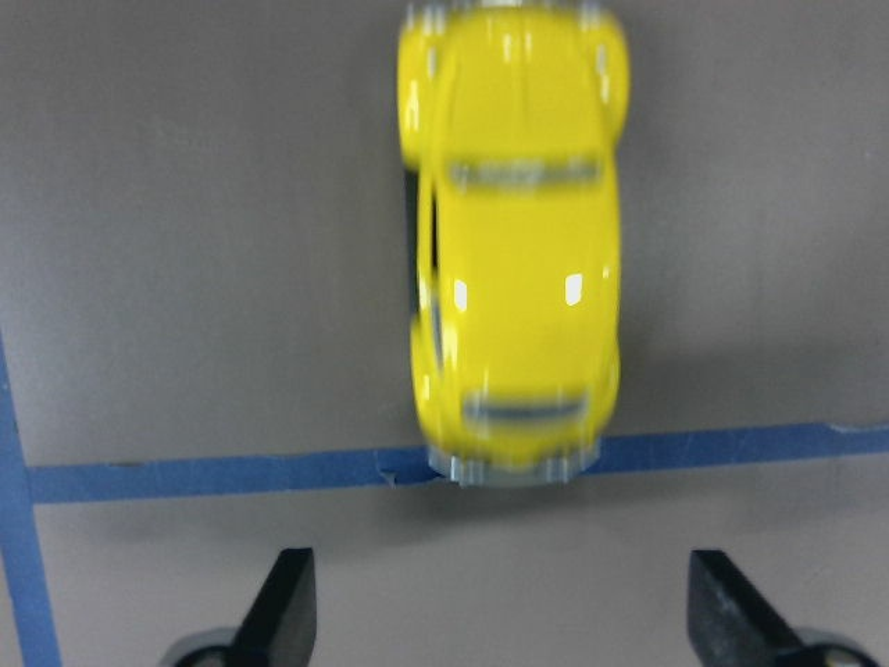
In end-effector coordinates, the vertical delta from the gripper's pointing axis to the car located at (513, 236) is 8 cm up.
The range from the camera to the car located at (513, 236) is 12 cm.
